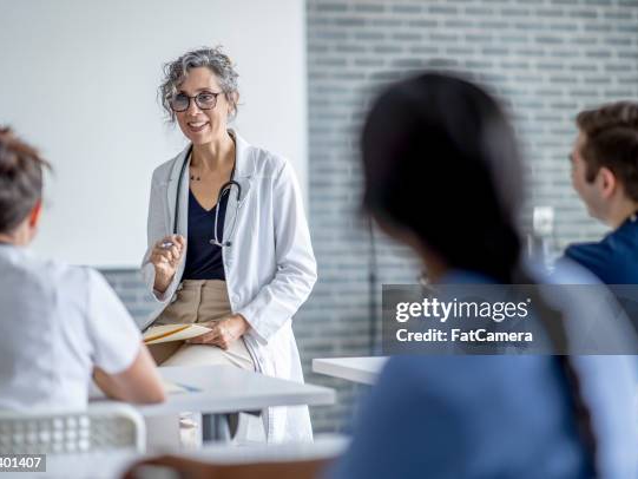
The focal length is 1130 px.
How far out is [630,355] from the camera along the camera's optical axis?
1414 millimetres

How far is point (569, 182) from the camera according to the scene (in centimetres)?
668

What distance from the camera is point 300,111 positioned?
583 centimetres

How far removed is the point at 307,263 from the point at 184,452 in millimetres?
2111

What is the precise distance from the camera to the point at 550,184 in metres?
6.65

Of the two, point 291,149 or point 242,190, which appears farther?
point 291,149

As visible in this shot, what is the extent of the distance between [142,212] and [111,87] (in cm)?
63

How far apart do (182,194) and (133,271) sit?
192 centimetres

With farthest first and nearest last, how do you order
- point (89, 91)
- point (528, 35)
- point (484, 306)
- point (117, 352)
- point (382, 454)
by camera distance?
point (528, 35) → point (89, 91) → point (117, 352) → point (484, 306) → point (382, 454)

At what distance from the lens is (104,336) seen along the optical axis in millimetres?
2083

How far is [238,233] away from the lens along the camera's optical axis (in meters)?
3.66

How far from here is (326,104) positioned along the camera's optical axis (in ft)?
20.2

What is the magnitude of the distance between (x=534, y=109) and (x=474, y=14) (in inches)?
25.6

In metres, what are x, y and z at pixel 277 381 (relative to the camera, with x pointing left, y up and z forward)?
(0.10, -0.34, 2.73)

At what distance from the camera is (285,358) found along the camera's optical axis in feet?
12.3

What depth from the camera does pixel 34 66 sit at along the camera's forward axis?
17.7ft

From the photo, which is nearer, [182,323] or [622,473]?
[622,473]

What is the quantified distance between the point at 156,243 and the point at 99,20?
2216mm

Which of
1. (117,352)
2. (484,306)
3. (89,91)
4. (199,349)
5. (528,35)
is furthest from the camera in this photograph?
(528,35)

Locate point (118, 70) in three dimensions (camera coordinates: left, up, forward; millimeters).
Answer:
(979, 826, 5534)

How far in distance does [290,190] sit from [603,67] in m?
3.50

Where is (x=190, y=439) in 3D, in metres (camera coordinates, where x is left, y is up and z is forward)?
(0.37, -0.57, 3.25)

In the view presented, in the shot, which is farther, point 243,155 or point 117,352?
point 243,155
